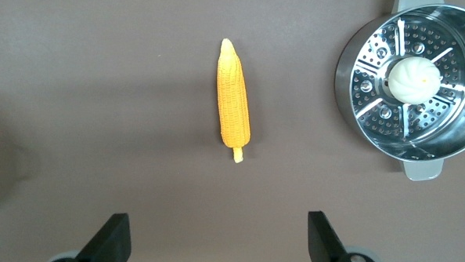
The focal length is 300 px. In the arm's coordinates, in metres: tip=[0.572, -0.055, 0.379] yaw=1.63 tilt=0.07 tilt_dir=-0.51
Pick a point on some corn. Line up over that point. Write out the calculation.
Corn: at (232, 92)
Spot straight below the gripper: (238, 107)
Gap right in the picture ≈ -0.010 m
Gap up in the picture ≈ 0.025 m
Picture right, in the arm's axes = (cos(yaw), sin(yaw)) = (cos(1.63), sin(1.63)) = (-0.059, 0.998)
Picture up, in the arm's axes = (-sin(yaw), cos(yaw)) = (-0.998, -0.059)
Move = gap right × picture right + gap up × picture up = -0.010 × (-0.059, 0.998) + 0.025 × (-0.998, -0.059) = (-0.024, -0.011) m
New position = tip + move = (0.572, -0.055) + (-0.024, -0.011) = (0.548, -0.066) m
Distance to move = √((-0.024)² + (-0.011)²) = 0.026 m
Already lined up (within 0.02 m)? 0.026 ≥ 0.02, so no
